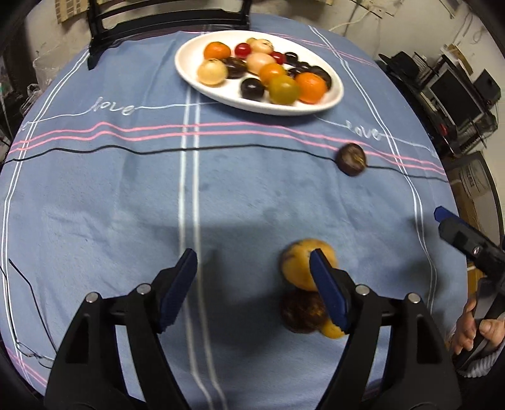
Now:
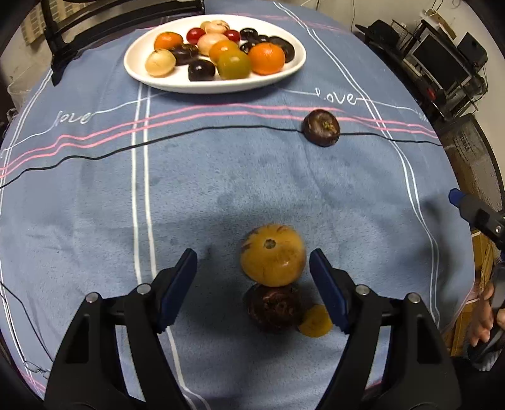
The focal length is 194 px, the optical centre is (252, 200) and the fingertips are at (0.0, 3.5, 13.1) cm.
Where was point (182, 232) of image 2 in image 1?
[229, 238]
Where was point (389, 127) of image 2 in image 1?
[405, 163]
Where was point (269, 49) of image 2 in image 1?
[314, 80]
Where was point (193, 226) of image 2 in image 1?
[239, 234]
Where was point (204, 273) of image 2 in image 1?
[246, 277]
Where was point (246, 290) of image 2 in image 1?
[282, 295]
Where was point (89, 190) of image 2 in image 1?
[132, 184]
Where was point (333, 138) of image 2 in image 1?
[360, 170]
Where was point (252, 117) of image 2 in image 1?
[294, 141]
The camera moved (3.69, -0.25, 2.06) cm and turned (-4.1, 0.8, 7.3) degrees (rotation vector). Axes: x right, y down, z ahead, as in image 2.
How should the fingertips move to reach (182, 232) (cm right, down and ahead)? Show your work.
Match in image 1: (229, 238)
Lens distortion: small
With the camera's turn undone = (229, 238) rotated by (4.1, -0.8, -7.3) degrees = (231, 227)
Shift in x = 231 − 182 = 49 px
Pixels from centre = 231 − 252 = -21 px
Depth = (focal length × move right − pixels from centre × move ahead) ÷ shift = (194 × 3.69 − (-21) × 2.06) ÷ 49 = (715.86 − (-43.26)) ÷ 49 = 759.12 ÷ 49 = 15.5 cm
Right of the camera ≈ -5.9 cm
Down from the camera ≈ 2.7 cm
From the fingertips = (right, down, depth) − fingertips = (-5.9, 2.7, 15.5) − (0.0, 3.5, 13.1) = (-5.9, -0.8, 2.4) cm
If I closed now, would that point be between the fingertips? no
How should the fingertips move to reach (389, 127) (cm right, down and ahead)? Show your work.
Match in image 1: (405, 163)
Lens distortion: too large to triangulate
Depth ≈ 22.1 cm
Right of the camera ≈ 20.3 cm
Down from the camera ≈ -10.9 cm
From the fingertips = (right, down, depth) − fingertips = (20.3, -10.9, 22.1) − (0.0, 3.5, 13.1) = (20.3, -14.4, 9.0) cm
If I closed now, would that point be between the fingertips? no
